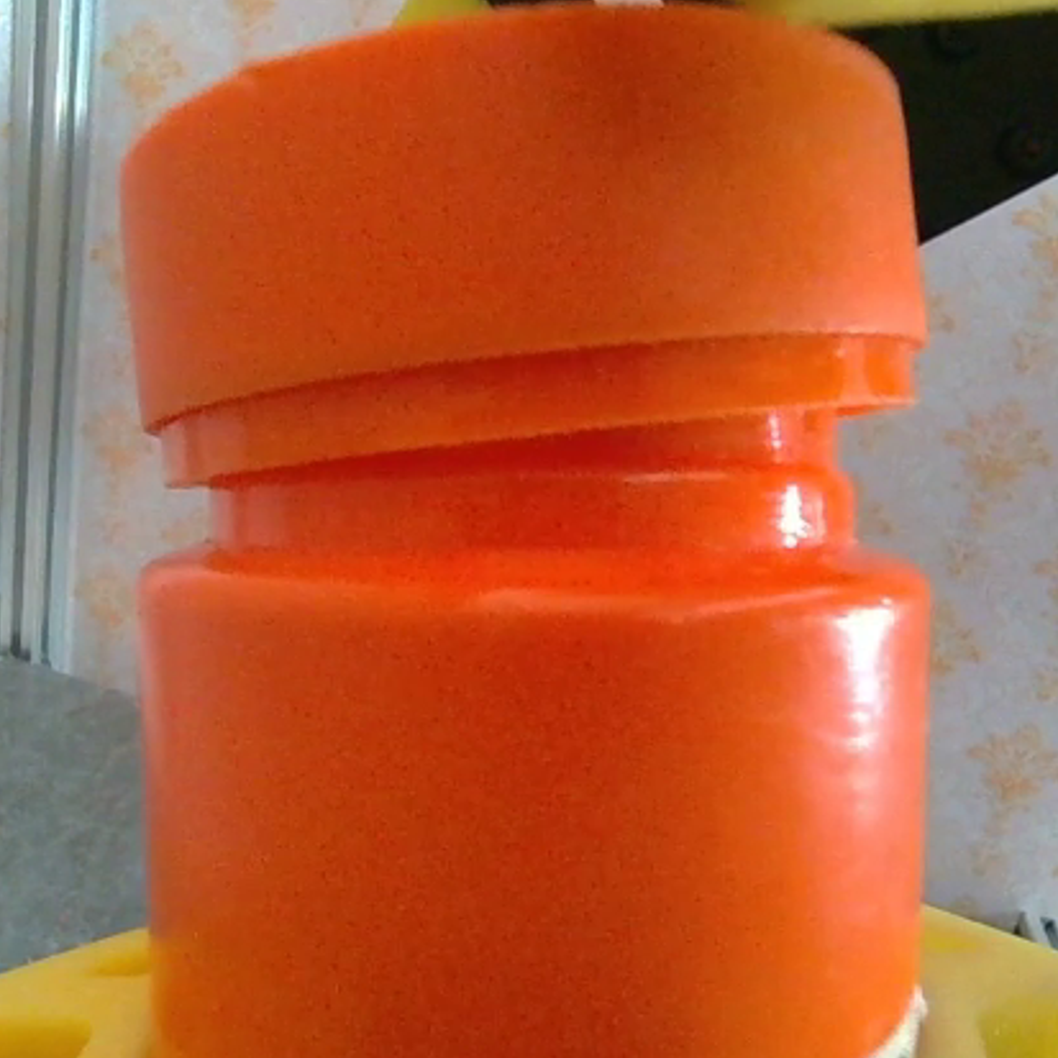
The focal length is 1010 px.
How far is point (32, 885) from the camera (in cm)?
49.0
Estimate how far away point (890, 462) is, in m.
0.595
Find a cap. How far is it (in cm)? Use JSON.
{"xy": [529, 201], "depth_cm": 4.7}
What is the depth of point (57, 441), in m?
0.710
